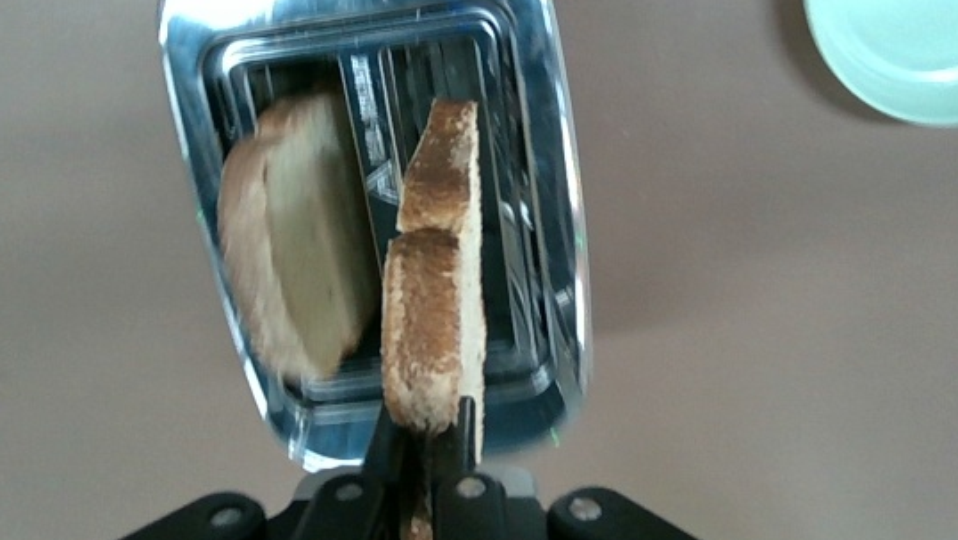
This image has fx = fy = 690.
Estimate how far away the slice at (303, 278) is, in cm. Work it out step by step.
Real size ≈ 10.3 cm
Opposite edges: (271, 108), (322, 377)
Size in pixels = sqrt((322 - 271)^2 + (377 - 108)^2) = 274 px
Distance = focal length * real size / size in pixels = 690 * 10.3 / 274 = 25.9 cm
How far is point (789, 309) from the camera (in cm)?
49.1
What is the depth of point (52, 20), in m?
0.426
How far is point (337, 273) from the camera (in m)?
0.280
